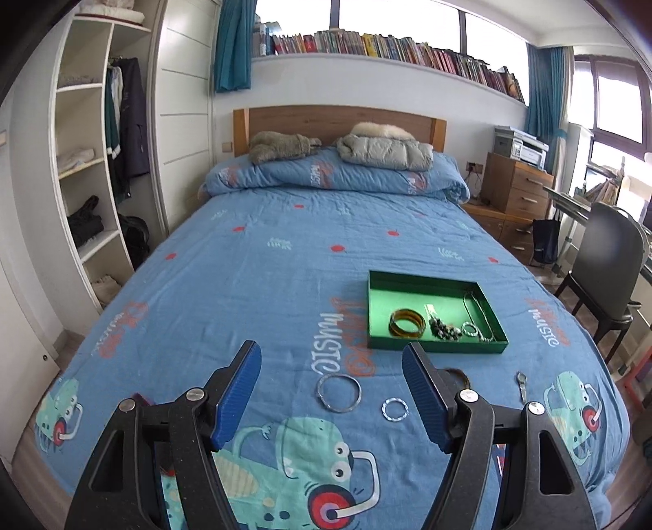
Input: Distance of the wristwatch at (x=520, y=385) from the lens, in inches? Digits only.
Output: 13.9
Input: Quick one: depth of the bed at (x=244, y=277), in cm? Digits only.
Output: 61.6
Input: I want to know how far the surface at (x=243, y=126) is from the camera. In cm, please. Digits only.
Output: 151.8
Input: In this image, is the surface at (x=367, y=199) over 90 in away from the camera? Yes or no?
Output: No.
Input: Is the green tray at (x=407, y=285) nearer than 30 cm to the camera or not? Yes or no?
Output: No.
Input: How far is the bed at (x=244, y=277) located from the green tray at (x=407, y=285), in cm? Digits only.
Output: 41.2
